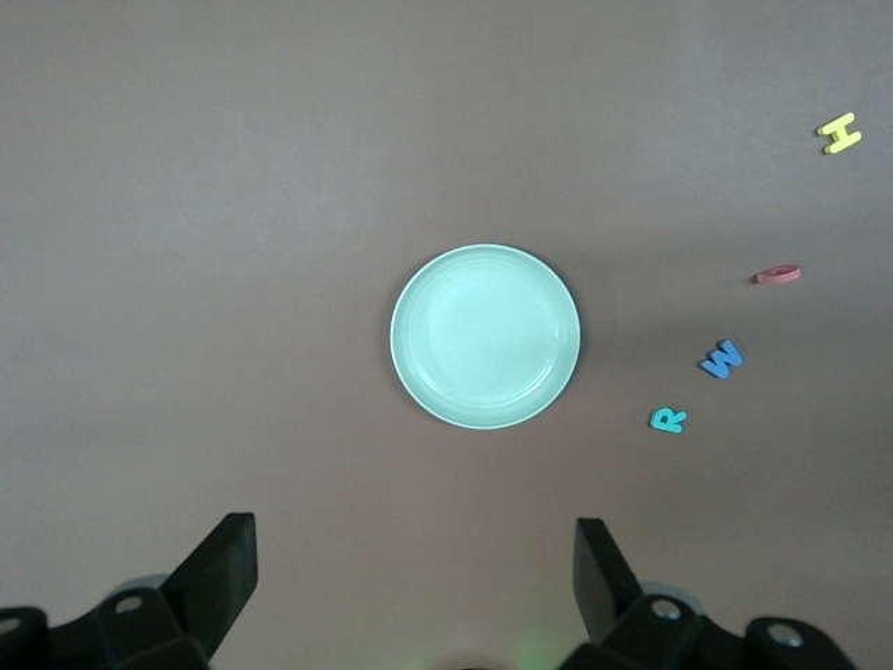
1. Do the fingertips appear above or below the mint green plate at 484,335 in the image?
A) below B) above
A
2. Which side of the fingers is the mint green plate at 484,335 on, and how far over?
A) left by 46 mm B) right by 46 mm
B
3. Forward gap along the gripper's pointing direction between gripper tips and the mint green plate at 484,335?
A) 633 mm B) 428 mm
B
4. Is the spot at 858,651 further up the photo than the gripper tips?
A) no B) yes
A
